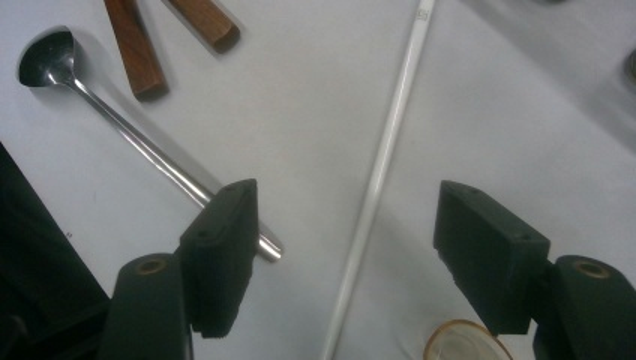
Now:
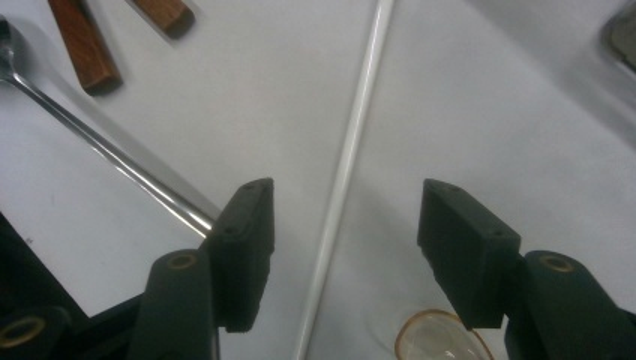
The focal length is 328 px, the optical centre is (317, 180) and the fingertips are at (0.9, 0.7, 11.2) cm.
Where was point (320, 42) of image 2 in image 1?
[356, 61]
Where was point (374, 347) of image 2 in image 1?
[400, 357]
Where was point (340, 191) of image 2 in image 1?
[371, 201]
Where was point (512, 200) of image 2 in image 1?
[539, 217]
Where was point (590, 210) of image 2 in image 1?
[616, 231]
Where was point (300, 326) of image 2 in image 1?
[327, 331]
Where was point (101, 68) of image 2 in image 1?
[152, 76]
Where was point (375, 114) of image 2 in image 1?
[408, 130]
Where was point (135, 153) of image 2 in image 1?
[176, 156]
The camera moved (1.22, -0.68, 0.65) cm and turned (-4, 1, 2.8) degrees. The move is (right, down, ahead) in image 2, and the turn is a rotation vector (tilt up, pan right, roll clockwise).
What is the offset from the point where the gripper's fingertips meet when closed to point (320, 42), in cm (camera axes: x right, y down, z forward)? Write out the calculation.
Same point in image 1: (356, 61)
Lens distortion: small
Without the rotation = (356, 61) rotated by (4, -1, -2.8) degrees = (345, 33)
Disparity in x = 345 - 320 = 25 px
Pixels from centre = 345 - 317 = 28 px
Depth = (focal length * move right - pixels from centre * move ahead) / disparity = (328 * 1.22 - 28 * 0.65) / 25 = (400.16 - 18.2) / 25 = 381.96 / 25 = 15.3 cm
Right of the camera = (x - centre x) * depth / focal length = (320 - 317) * 15.3 / 328 = 0.1 cm
Down from the camera = (y - centre y) * depth / focal length = (42 - 180) * 15.3 / 328 = -6.4 cm
Offset = (right, down, depth) - fingertips = (0.1, -6.4, 15.3) - (0.9, 0.7, 11.2) = (-0.8, -7.1, 4.1) cm
Between the fingers? no
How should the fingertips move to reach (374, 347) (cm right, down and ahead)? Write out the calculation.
Same point in image 1: (400, 357)
Lens distortion: small
Without the rotation = (400, 357) rotated by (4, -1, -2.8) degrees = (399, 324)
Disparity in x = 399 - 374 = 25 px
Pixels from centre = 399 - 317 = 82 px
Depth = (focal length * move right - pixels from centre * move ahead) / disparity = (328 * 1.22 - 82 * 0.65) / 25 = (400.16 - 53.3) / 25 = 346.86 / 25 = 13.9 cm
Right of the camera = (x - centre x) * depth / focal length = (374 - 317) * 13.9 / 328 = 2.4 cm
Down from the camera = (y - centre y) * depth / focal length = (347 - 180) * 13.9 / 328 = 7.1 cm
Offset = (right, down, depth) - fingertips = (2.4, 7.1, 13.9) - (0.9, 0.7, 11.2) = (1.5, 6.4, 2.7) cm
Between the fingers? no
